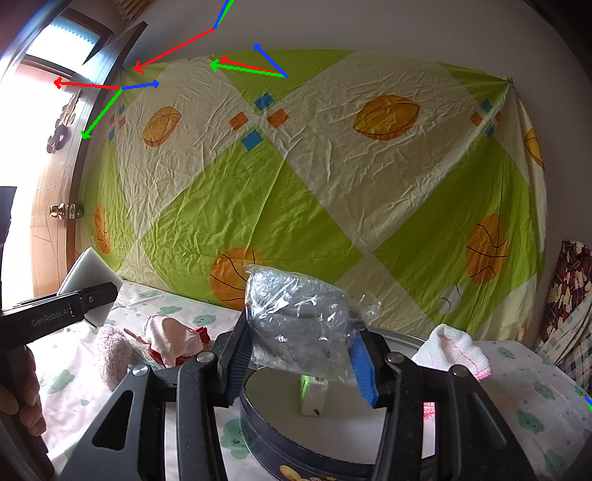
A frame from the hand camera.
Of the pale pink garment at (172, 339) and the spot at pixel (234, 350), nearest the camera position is the spot at pixel (234, 350).
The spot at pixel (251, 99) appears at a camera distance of 42.3 cm.
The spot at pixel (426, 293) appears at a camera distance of 43.3 cm.
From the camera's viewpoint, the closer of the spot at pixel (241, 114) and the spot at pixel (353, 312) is the spot at pixel (353, 312).
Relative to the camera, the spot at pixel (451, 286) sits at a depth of 41.6 cm.
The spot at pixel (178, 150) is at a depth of 45.9 cm.
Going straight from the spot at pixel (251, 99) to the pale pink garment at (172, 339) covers 49.8 cm.
